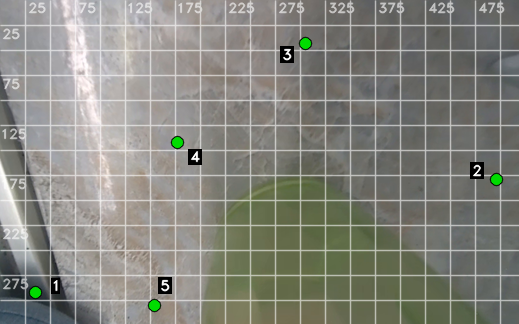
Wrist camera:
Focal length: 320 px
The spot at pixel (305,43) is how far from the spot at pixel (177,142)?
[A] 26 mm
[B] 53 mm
[B] 53 mm
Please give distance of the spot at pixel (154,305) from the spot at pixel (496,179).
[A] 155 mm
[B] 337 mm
[A] 155 mm
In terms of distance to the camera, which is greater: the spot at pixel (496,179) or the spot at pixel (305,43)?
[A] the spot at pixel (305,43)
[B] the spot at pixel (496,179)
[B] the spot at pixel (496,179)
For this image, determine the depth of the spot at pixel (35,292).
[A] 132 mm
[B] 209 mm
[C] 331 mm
[A] 132 mm
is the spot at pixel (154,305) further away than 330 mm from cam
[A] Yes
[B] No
[B] No
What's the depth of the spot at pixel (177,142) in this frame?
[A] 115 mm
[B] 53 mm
[A] 115 mm
